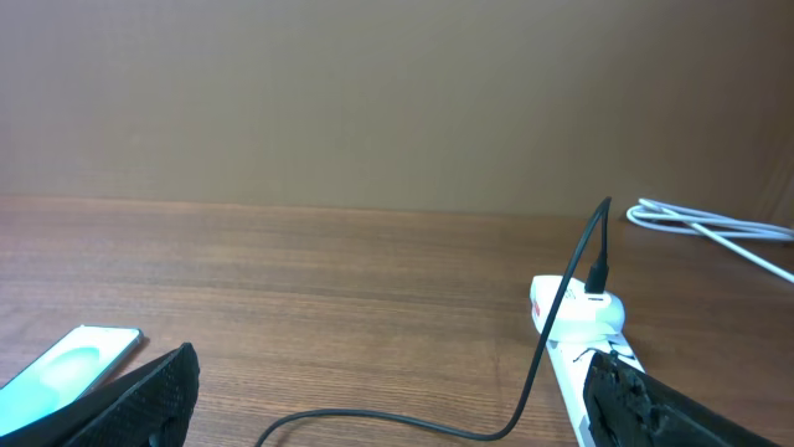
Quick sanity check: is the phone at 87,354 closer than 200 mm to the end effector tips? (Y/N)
N
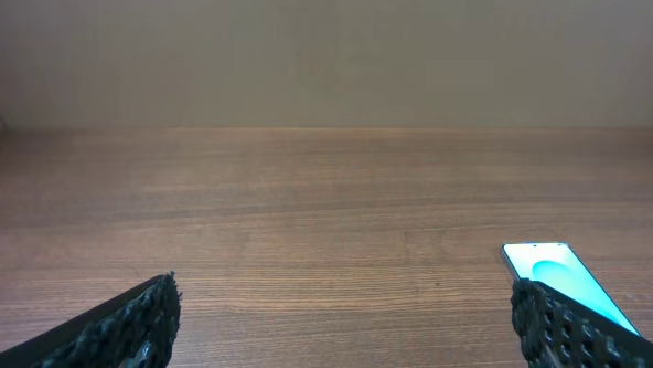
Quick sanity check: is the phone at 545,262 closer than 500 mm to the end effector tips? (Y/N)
Y
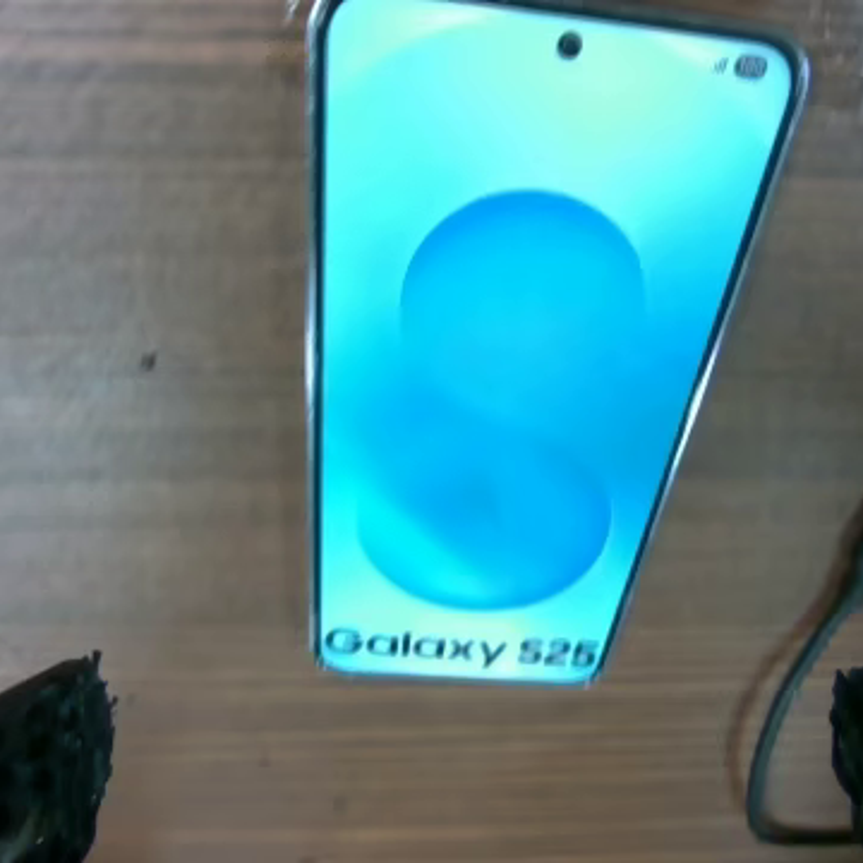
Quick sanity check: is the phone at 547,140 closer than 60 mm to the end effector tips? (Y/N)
N
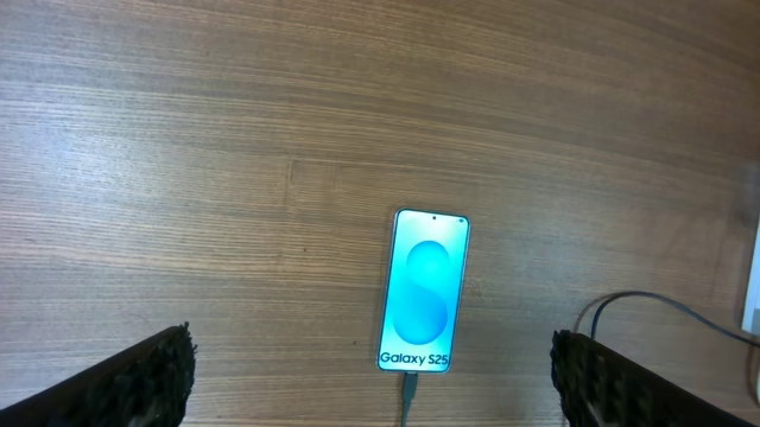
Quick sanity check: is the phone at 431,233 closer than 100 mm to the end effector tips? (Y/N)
N
